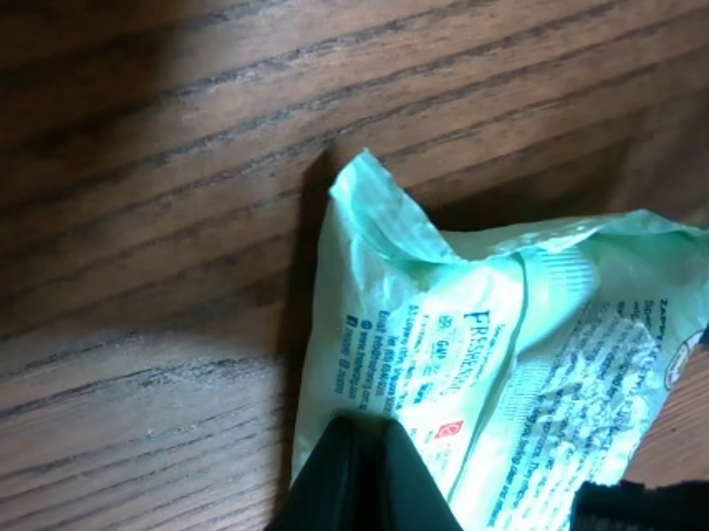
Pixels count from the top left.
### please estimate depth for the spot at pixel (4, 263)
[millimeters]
About 73 millimeters

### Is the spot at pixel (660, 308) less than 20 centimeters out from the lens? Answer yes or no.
Yes

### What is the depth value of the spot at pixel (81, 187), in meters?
About 0.072 meters

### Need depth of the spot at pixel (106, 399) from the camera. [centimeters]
About 9.1 centimeters

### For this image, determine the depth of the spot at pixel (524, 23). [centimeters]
About 8.5 centimeters

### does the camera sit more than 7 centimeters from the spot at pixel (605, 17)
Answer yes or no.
Yes

